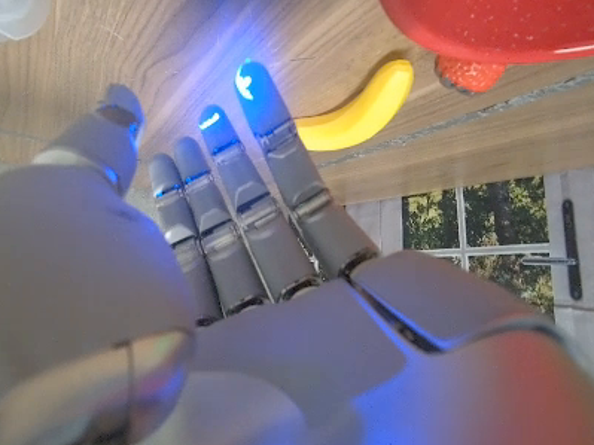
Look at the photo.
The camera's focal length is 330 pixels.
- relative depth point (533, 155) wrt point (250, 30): 24 cm
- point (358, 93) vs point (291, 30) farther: Point (358, 93)
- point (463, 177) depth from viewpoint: 58 cm
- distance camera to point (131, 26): 22 cm
